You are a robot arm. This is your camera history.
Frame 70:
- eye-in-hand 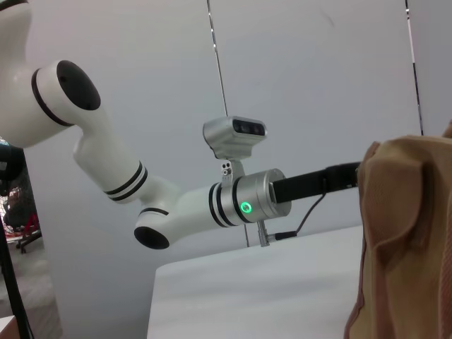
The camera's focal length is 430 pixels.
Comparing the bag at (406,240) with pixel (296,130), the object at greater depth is pixel (296,130).
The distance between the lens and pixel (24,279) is 270 cm.
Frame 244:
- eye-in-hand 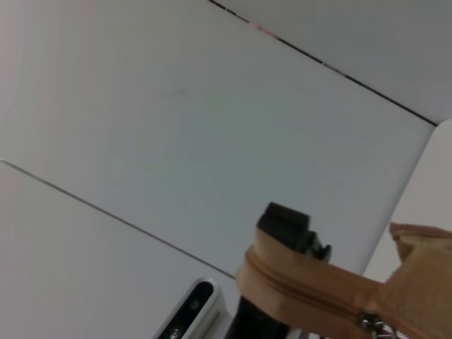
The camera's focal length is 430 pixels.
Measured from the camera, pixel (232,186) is 75 cm away.
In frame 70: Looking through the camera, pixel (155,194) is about 59 cm away.
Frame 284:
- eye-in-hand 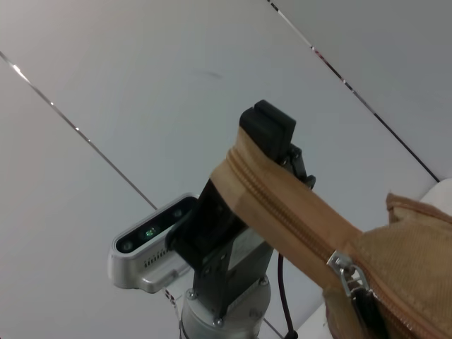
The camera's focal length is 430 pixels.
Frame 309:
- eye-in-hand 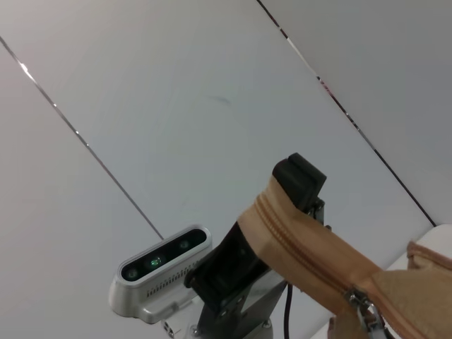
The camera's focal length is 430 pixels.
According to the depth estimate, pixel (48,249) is 73 cm from the camera.
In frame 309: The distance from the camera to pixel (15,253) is 72 cm.
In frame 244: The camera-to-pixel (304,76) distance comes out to 77 cm.
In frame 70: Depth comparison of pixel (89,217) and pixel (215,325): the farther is pixel (89,217).
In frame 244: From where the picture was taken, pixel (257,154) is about 76 cm away.
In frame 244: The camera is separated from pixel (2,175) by 71 cm.
